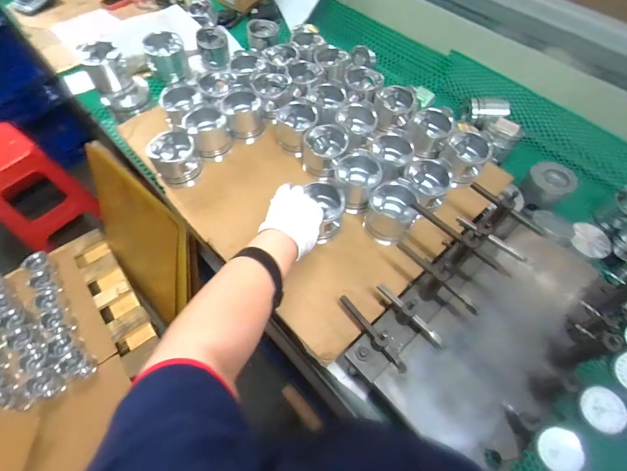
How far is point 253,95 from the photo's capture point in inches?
29.72

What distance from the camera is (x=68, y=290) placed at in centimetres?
148.6

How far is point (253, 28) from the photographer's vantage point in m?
1.12

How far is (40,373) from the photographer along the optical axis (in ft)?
4.05

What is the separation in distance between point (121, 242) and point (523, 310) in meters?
1.56

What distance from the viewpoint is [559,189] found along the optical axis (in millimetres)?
855

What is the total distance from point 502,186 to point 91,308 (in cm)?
163.1

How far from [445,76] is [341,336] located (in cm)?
100.4

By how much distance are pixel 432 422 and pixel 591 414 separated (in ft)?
0.64

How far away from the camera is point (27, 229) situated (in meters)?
1.60

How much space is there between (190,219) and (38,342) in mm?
1142

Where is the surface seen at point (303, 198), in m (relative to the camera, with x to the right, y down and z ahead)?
(-0.016, -0.059, 0.534)

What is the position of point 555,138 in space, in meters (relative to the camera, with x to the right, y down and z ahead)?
(0.850, -0.340, 1.152)

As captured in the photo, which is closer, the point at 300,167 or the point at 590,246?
the point at 300,167

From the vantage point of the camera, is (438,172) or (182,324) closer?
(182,324)

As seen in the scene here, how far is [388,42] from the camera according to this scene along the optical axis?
1.19 metres

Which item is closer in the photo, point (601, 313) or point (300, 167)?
point (601, 313)

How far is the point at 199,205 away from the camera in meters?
0.70

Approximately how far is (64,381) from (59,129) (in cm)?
158.9

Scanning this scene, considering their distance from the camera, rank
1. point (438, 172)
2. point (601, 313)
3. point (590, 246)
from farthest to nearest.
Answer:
point (590, 246), point (438, 172), point (601, 313)

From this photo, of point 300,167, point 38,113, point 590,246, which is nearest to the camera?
point 300,167

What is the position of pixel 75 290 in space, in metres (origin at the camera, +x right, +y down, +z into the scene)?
(-1.087, 0.249, 1.494)

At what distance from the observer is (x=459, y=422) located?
474 mm
